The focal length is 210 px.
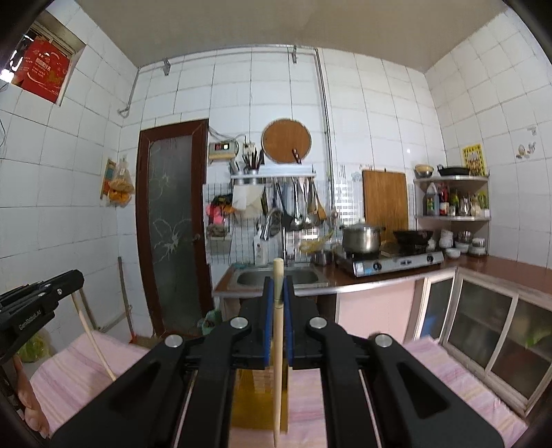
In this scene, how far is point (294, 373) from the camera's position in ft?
1.30

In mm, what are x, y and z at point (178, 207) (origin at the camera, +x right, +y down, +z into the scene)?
(-767, -146, 1533)

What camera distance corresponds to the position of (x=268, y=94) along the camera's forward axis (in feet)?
4.88

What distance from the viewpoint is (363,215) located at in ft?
5.14

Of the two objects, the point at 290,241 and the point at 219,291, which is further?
the point at 290,241

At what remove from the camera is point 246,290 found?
1.00m

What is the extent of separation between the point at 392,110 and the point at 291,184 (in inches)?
49.00

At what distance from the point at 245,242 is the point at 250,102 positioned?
1114mm

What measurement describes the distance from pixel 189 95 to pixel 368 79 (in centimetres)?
164.4

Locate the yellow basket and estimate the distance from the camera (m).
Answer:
[258,396], 0.231 m

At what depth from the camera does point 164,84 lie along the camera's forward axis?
1434 millimetres

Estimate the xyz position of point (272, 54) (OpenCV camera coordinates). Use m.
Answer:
(-0.038, -1.554, 1.461)

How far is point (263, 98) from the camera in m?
1.49

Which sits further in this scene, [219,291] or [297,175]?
[297,175]

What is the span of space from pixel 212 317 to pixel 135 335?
0.97 metres

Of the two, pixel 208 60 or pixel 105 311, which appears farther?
pixel 208 60

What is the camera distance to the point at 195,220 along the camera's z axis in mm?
1534

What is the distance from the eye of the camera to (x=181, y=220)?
5.053 ft
